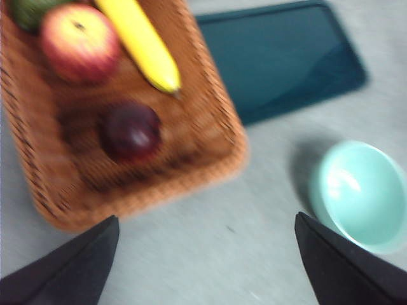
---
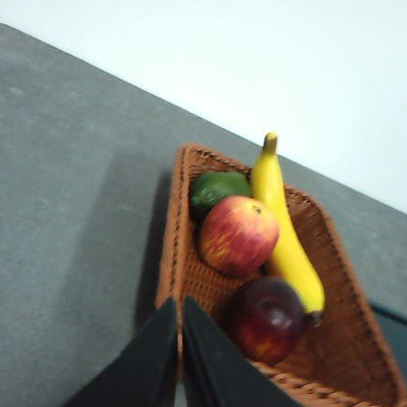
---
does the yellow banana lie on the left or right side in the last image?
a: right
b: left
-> a
